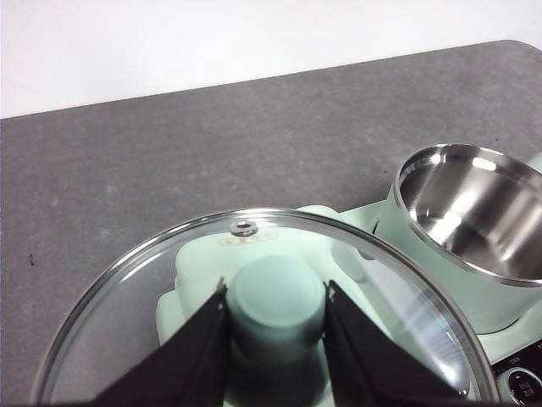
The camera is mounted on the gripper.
Query: Of the two, the surface at <237, 164> and the surface at <136, 317>, which is closest to the camera?
Result: the surface at <136, 317>
Query: What distance is the surface at <455, 20> from the camera at?
Result: 80.4cm
Query: Given the surface at <181, 40> and the surface at <478, 101>, return the one closer to the camera.
Result: the surface at <181, 40>
